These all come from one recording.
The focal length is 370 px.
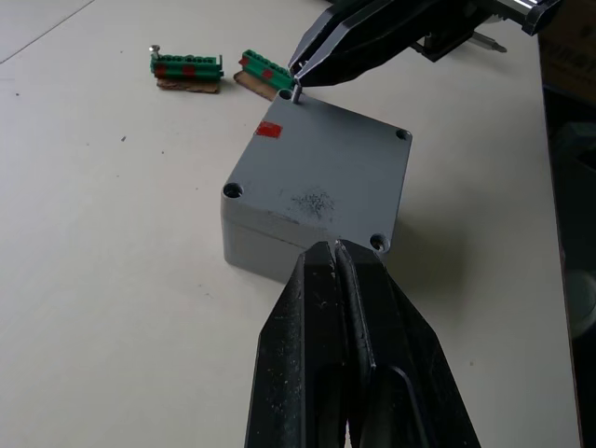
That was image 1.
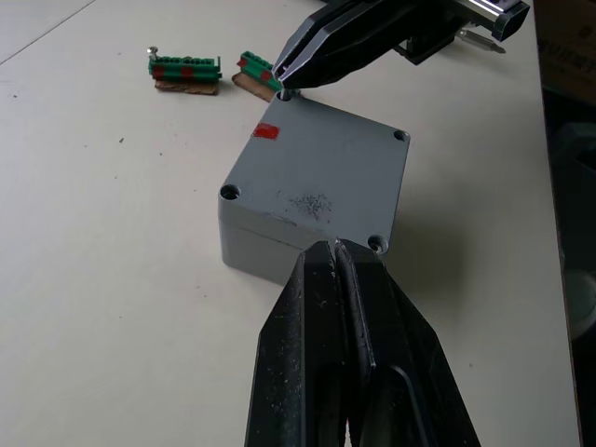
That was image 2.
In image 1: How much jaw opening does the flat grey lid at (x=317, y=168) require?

approx. 7.1 centimeters

